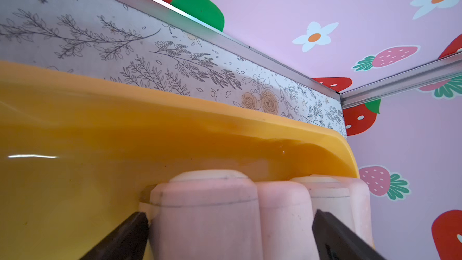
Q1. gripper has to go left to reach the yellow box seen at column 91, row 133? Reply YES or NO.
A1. YES

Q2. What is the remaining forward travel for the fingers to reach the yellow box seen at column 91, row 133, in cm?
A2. 3 centimetres

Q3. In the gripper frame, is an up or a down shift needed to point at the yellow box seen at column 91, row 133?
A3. up

